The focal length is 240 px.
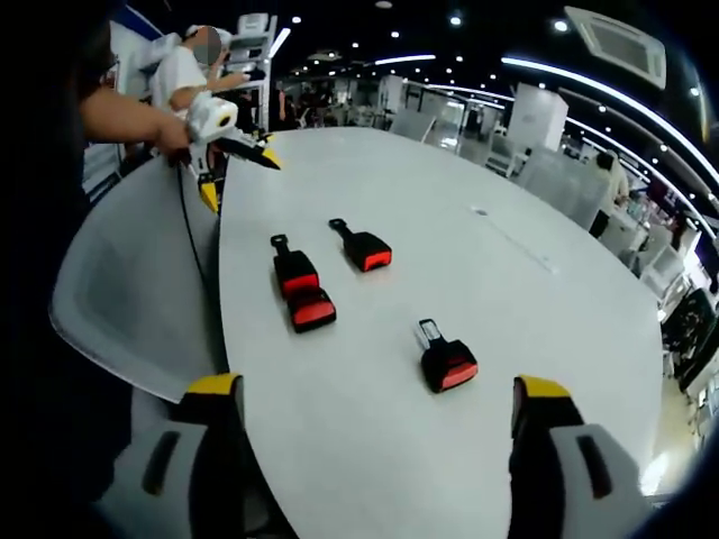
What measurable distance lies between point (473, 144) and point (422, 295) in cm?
502.8

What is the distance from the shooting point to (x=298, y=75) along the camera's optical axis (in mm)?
3718

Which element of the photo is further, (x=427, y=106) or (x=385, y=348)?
(x=427, y=106)

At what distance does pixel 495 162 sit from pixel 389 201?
3.065 meters

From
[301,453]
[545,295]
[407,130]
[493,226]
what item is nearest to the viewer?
[301,453]

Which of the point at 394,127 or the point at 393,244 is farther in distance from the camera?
the point at 394,127

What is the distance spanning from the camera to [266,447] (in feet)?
0.504

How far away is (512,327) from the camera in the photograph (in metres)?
0.283

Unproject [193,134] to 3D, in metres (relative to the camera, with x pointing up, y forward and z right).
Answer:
(0.215, 0.241, -0.266)

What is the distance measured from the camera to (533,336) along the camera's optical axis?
0.271 meters

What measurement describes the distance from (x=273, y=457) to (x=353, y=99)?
19.523 ft

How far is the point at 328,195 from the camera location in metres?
0.536

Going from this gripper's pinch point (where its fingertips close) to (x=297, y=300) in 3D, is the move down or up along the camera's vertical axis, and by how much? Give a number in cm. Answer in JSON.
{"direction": "up", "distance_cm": 3.3}

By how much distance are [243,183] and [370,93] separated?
547.3 cm

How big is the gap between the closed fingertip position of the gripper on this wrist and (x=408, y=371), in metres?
0.119

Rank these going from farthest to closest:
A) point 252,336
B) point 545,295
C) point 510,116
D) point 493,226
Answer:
1. point 510,116
2. point 493,226
3. point 545,295
4. point 252,336

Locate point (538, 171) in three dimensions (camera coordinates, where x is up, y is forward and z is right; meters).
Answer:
(0.526, 0.894, 0.869)

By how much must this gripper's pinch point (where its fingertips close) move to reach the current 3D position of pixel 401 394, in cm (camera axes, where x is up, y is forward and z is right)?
(-5.6, 8.5, 2.9)

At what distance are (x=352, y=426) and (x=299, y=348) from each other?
3.92 inches

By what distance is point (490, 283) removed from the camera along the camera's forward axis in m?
0.350

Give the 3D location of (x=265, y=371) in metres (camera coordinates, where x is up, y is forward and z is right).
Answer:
(-0.099, 0.212, -0.104)

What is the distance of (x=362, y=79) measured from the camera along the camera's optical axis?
164.75 inches

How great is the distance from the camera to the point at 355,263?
0.349 meters

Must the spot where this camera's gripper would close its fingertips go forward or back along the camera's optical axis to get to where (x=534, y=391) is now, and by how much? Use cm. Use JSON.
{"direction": "back", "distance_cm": 5.1}

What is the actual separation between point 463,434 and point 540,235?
585 mm

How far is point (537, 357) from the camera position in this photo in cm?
24.4

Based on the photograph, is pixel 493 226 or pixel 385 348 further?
pixel 493 226
